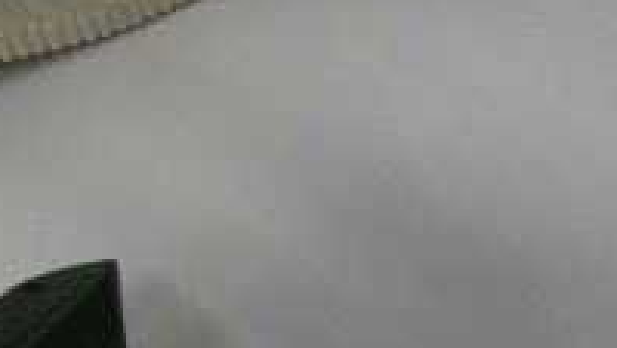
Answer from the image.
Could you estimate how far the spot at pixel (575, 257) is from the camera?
About 117mm.
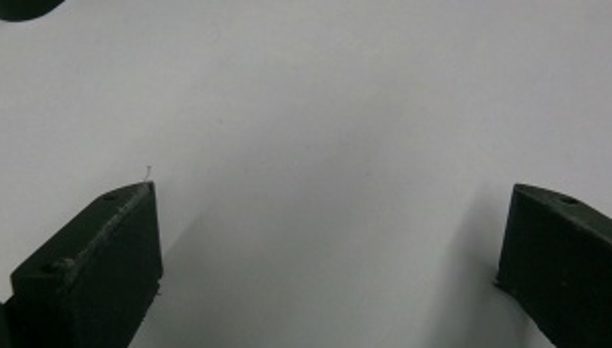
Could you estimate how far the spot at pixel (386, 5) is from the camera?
About 148mm.
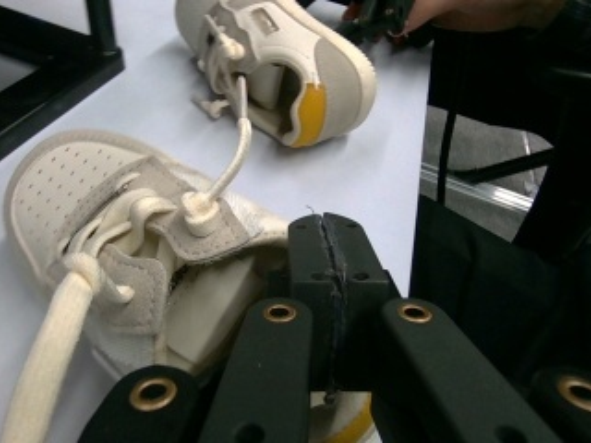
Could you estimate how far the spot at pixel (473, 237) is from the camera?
About 345mm.
